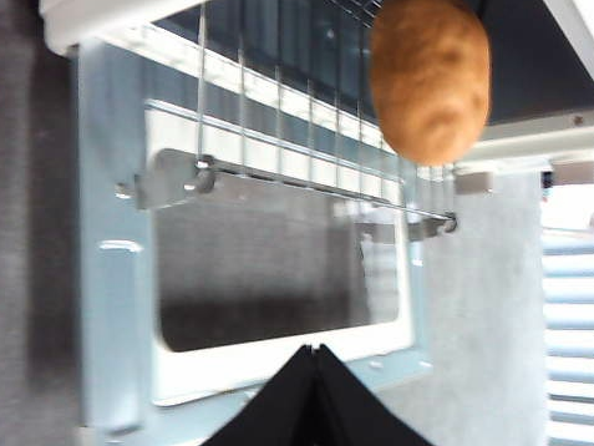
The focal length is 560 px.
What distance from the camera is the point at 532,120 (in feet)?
1.206

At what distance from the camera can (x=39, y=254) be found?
242mm

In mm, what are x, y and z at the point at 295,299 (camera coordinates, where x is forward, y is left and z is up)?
(377, 1, -51)

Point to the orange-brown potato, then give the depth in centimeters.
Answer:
(431, 71), 26.3 centimeters

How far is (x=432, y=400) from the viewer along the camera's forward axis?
543 mm

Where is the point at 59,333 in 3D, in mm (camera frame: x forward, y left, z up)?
(246, 102, -48)

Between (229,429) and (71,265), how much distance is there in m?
0.186

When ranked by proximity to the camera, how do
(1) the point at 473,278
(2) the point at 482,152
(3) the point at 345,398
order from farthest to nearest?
(1) the point at 473,278 → (2) the point at 482,152 → (3) the point at 345,398

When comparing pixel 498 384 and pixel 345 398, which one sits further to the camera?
pixel 498 384

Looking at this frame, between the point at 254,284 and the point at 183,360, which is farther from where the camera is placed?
the point at 254,284

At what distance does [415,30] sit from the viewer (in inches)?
10.56

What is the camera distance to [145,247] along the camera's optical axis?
0.742 ft

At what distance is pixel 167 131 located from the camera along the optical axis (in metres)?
0.250

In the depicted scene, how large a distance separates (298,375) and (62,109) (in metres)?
0.196

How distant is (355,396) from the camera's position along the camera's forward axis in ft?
0.327

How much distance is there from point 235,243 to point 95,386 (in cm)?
14.8

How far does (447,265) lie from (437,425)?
0.531 ft

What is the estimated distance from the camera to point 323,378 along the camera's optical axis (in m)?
0.109
